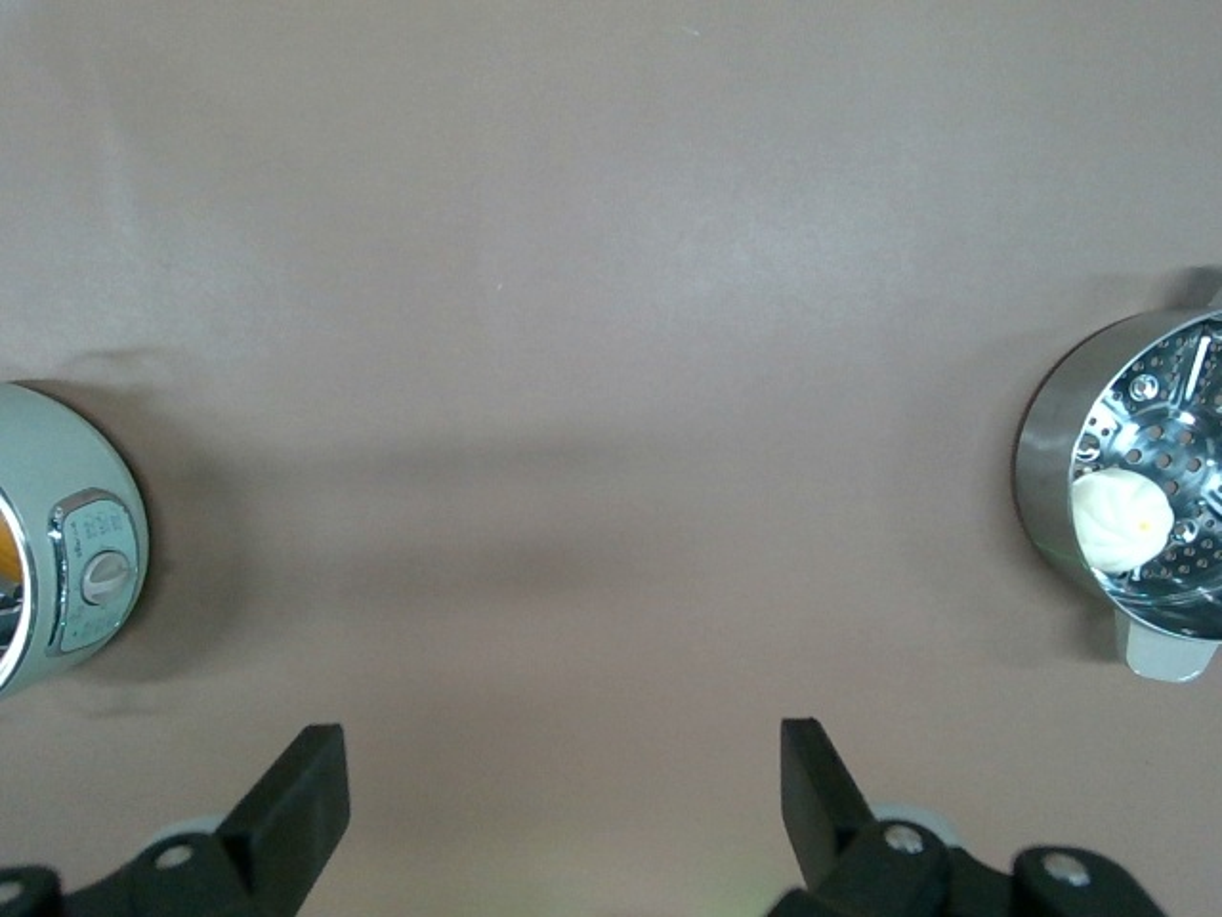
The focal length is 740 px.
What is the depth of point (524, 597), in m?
0.62
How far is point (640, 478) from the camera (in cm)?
59.8
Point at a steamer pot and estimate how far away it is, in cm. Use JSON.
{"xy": [1188, 486], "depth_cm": 57.8}
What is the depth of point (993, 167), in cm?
54.4
